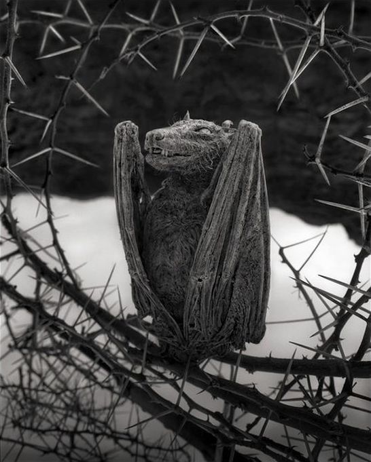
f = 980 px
What does the bat measure lengthwise (cm)?
=> 14.0 cm, roughly.
Can the hand, opened 5 cm, get around the bat? (Y/N)
=> N
